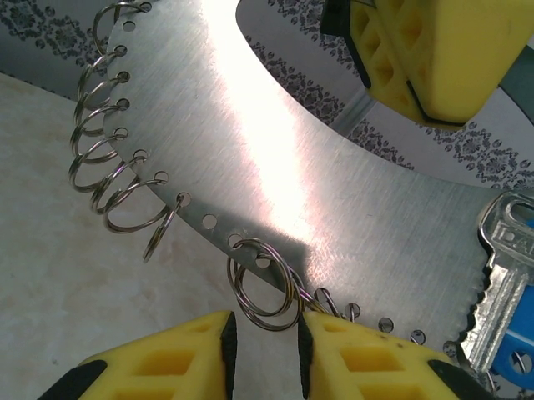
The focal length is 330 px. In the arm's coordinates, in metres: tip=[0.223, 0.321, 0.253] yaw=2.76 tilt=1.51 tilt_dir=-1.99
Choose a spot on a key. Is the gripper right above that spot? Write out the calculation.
Key: pixel (506, 235)
Going straight down, the gripper lands at: (269, 327)
Offset right in the picture: about 0.041 m
Offset up in the picture: about 0.012 m
Picture right, in the arm's axes = (cos(yaw), sin(yaw)) = (cos(2.76), sin(2.76)) = (-0.928, 0.372)
Picture up, in the arm's axes = (-sin(yaw), cos(yaw)) = (-0.372, -0.928)
Move = offset right * picture right + offset up * picture up = 0.041 * (-0.928, 0.372) + 0.012 * (-0.372, -0.928) = (-0.043, 0.004) m
Goal = tip + move = (0.223, 0.321) + (-0.043, 0.004) = (0.180, 0.325) m
Distance to move = sqrt((-0.043)^2 + 0.004^2) = 0.043 m
Lined up (within 0.02 m)? 0.043 >= 0.02, so no
